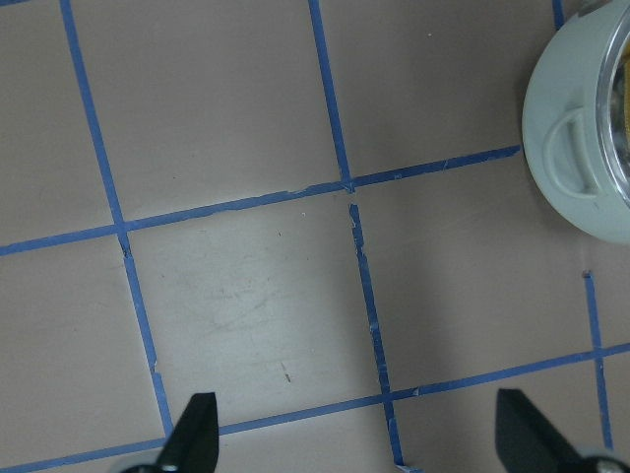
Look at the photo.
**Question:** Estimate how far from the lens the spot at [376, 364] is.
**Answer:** 49.4 cm

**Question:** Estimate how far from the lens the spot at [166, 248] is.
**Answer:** 47.2 cm

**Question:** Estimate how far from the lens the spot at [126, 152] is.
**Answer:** 45.9 cm

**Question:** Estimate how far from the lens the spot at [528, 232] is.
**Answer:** 48.3 cm

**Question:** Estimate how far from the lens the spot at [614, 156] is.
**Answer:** 34.4 cm

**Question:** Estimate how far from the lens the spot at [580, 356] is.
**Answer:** 50.1 cm

